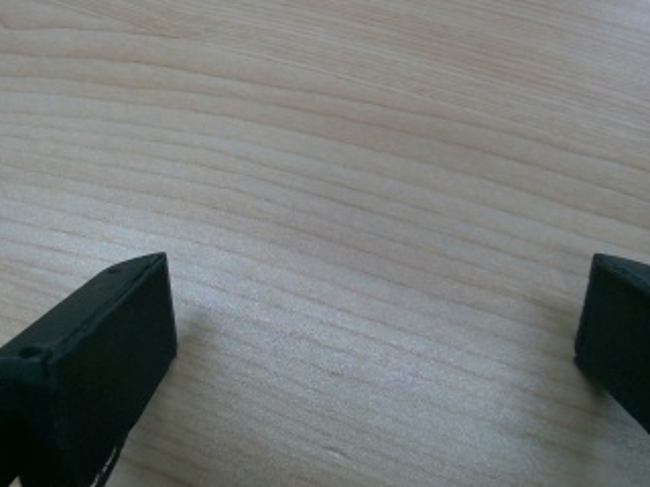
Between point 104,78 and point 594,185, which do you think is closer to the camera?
point 594,185

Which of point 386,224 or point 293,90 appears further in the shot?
point 293,90

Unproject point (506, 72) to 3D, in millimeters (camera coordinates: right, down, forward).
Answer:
(57, -54, 137)

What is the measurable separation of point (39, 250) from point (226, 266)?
0.048 m

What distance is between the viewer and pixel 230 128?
129 millimetres

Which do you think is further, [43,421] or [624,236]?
[624,236]

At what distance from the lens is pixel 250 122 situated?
130 millimetres

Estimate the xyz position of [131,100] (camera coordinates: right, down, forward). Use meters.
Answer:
(-0.059, -0.043, 0.135)

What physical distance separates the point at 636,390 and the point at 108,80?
0.514 feet

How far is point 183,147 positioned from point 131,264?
2.26 inches

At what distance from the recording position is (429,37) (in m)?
0.145

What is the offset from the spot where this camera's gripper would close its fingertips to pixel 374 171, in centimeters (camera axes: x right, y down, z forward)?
(0.2, -2.6, 0.9)

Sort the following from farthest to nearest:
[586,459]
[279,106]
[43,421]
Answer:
[279,106]
[586,459]
[43,421]

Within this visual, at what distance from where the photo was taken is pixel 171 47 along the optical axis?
145mm

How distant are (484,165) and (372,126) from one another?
0.110 ft

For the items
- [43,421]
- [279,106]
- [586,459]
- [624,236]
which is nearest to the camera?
[43,421]

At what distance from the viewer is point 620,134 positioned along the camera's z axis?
0.125 m

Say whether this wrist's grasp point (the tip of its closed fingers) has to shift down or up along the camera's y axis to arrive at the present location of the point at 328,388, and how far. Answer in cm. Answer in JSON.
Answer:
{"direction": "down", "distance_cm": 2.5}

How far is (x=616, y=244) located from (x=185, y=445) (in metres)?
0.113

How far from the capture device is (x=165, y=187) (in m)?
0.120

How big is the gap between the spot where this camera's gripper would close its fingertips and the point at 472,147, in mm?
47

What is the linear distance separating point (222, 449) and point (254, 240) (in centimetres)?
4.8

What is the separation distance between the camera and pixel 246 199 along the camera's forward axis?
0.118 m

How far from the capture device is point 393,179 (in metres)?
0.120

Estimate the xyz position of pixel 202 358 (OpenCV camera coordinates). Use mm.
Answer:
(-28, 26, 100)

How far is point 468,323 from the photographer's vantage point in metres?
0.102

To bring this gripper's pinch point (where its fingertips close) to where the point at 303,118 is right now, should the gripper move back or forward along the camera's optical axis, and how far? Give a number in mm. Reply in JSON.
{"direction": "forward", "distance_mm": 18}
